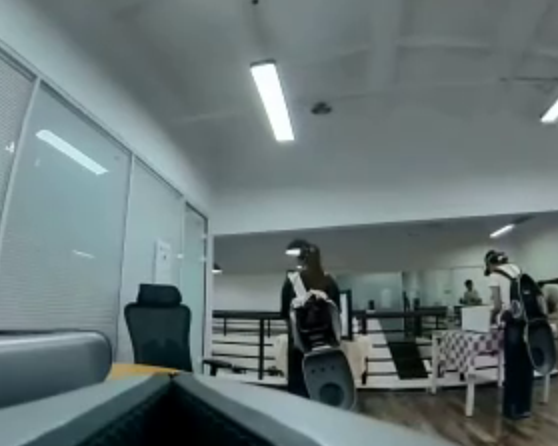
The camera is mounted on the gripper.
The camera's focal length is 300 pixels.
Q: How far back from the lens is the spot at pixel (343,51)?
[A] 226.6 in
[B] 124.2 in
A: B
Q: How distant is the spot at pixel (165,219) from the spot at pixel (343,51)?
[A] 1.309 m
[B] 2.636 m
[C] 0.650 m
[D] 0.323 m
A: B
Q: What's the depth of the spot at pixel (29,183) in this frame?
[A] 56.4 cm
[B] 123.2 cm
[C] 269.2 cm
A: B
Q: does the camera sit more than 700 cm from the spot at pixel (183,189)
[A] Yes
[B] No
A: B
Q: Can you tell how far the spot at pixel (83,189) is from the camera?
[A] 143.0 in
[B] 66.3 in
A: B
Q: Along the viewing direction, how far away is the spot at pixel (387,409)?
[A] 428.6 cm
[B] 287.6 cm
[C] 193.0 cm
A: B
